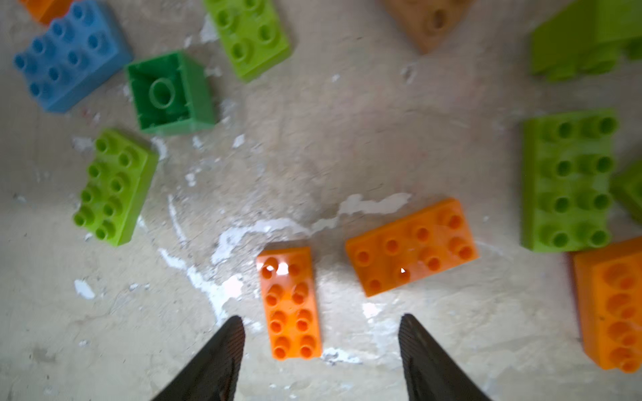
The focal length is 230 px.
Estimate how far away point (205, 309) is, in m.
0.156
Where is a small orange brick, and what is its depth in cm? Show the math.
Pixel: (291, 301)
Edges: (282, 248), (296, 358)
Span in pixels = √((296 − 282)² + (358 − 248)²) = 111 px
Actual span ≈ 6.4 cm
Depth = focal length × actual span ÷ span in pixels = 230 × 6.4 ÷ 111 = 13.3 cm
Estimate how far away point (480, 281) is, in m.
0.130
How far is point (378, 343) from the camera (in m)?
0.144
